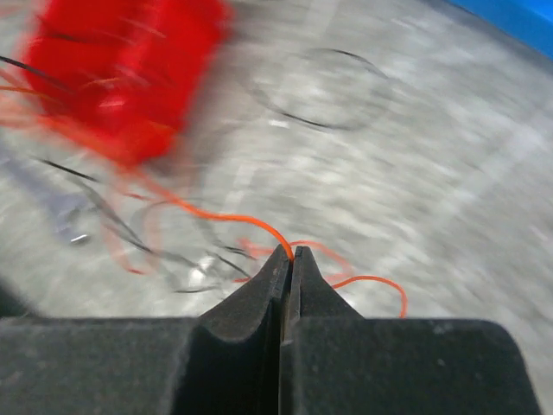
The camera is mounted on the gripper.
| camera depth of the spot at column 132, row 144 | 12.0 inches. |
| 3D distance between the spot at column 512, row 355 and the spot at column 521, row 61 | 11.1 inches. |
| farthest of the spot at column 512, row 355 and the spot at column 308, row 93 | The spot at column 308, row 93. |
| depth at the spot at column 33, row 335 | 1.3 inches. |
| distance camera to the spot at column 346, row 122 | 11.2 inches. |
